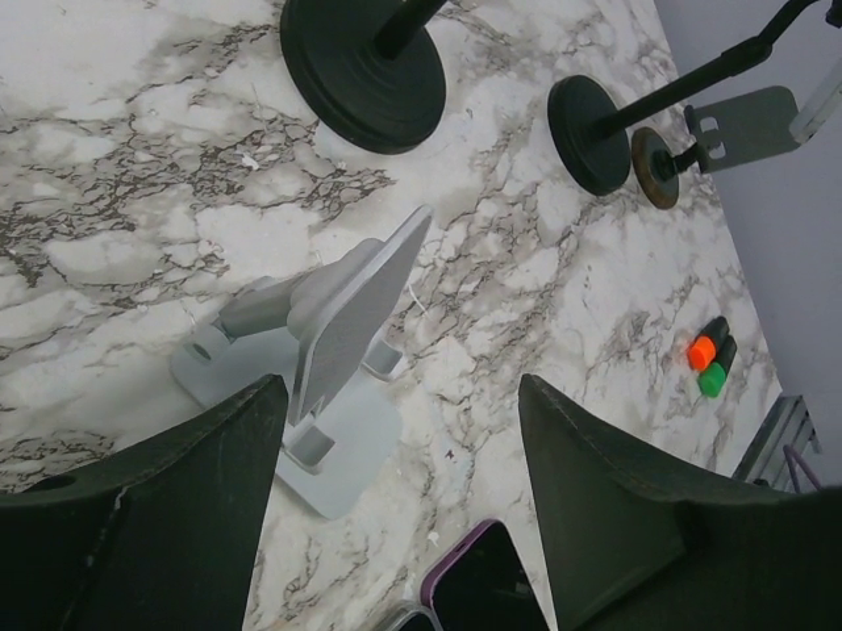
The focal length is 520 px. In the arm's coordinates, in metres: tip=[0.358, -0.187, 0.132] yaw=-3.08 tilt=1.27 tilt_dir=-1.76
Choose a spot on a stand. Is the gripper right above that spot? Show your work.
Stand: at (363, 65)
Where the gripper would land: (324, 405)
Gap right in the picture ≈ 0.034 m
Gap up in the picture ≈ 0.202 m
Picture right, in the arm's axes = (cos(yaw), sin(yaw)) = (cos(-3.08), sin(-3.08)) = (-0.998, -0.062)
Picture up, in the arm's axes = (-sin(yaw), cos(yaw)) = (0.062, -0.998)
Move = gap right * picture right + gap up * picture up = 0.034 * (-0.998, -0.062) + 0.202 * (0.062, -0.998) = (-0.021, -0.204) m
Goal = tip + move = (0.358, -0.187) + (-0.021, -0.204) = (0.337, -0.391) m
Length of the move = sqrt((-0.021)^2 + (-0.204)^2) = 0.205 m
Lined up (within 0.02 m)? 0.205 >= 0.02, so no
